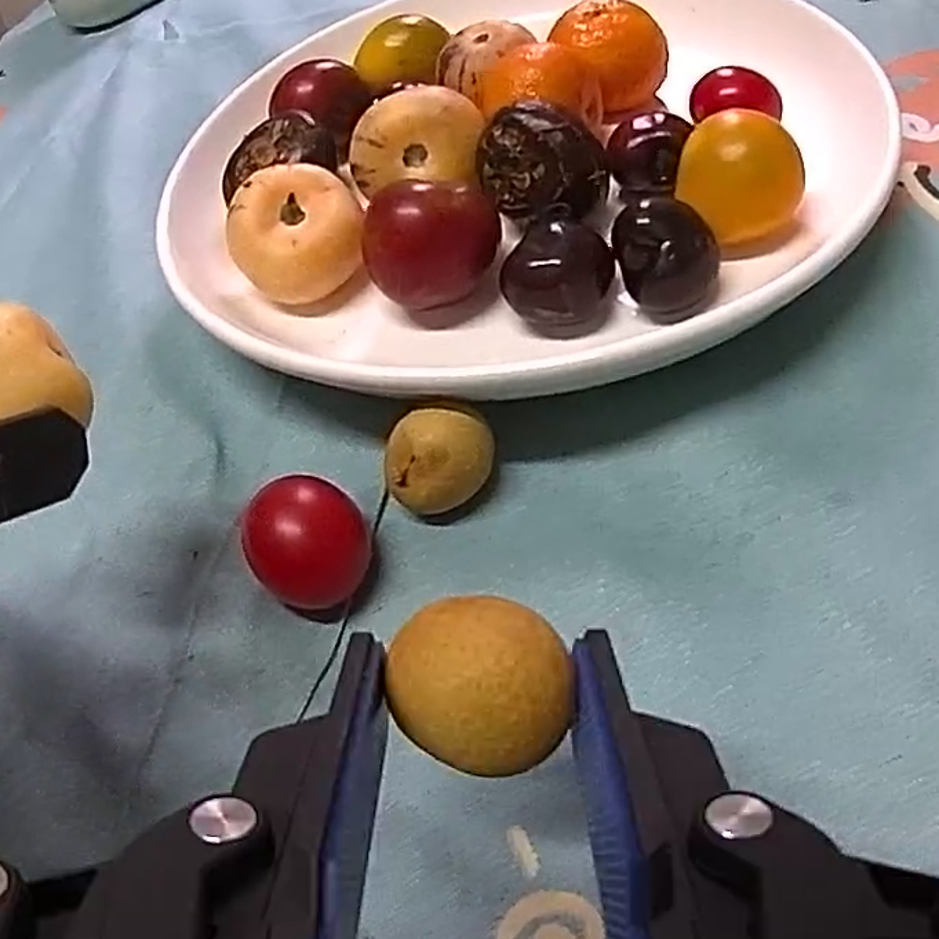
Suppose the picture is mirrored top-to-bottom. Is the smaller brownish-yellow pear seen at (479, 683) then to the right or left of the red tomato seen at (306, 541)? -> Right.
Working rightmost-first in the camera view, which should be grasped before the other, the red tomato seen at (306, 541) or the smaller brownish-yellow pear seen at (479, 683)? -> The smaller brownish-yellow pear.
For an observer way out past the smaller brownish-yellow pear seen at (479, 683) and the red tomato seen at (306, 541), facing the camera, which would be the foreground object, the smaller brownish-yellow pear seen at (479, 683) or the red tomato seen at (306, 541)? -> The red tomato.
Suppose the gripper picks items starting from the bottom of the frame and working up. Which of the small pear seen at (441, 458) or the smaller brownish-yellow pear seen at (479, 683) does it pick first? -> The smaller brownish-yellow pear.
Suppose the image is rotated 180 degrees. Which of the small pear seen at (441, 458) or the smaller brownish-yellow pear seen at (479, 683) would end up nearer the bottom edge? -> The small pear.
